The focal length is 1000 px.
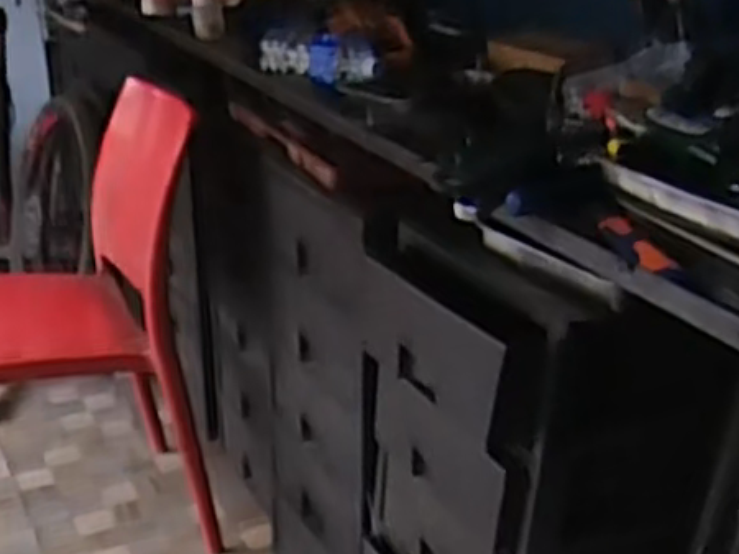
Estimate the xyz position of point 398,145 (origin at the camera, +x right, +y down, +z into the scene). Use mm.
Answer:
(35, -152, 1181)

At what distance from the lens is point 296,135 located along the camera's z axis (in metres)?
1.573

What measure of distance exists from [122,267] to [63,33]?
41.71 inches

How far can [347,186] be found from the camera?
1.401 metres

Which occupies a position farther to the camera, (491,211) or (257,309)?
(257,309)

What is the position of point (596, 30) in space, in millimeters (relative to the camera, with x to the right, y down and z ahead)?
(334, -361, 1457)

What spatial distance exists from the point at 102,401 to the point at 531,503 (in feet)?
4.973

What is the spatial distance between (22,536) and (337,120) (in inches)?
43.42

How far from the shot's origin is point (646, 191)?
87.7 centimetres

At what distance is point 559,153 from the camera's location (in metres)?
1.071

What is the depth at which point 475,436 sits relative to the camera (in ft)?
3.603

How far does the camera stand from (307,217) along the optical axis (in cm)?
144.9

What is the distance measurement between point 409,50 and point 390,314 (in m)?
0.572

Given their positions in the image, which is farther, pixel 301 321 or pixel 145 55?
pixel 145 55

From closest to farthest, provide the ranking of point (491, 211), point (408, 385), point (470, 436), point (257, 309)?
point (491, 211)
point (470, 436)
point (408, 385)
point (257, 309)

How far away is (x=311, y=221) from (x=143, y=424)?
102.9 cm

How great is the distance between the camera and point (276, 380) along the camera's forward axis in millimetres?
1709

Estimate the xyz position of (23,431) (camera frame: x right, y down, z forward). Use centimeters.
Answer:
(-75.0, 34.1, 229.1)

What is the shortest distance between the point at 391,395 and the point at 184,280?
37.55 inches

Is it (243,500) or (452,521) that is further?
(243,500)

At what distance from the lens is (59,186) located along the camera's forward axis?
9.016 feet

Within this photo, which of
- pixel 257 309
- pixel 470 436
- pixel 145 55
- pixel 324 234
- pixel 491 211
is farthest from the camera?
pixel 145 55

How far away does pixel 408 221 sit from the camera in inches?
51.21
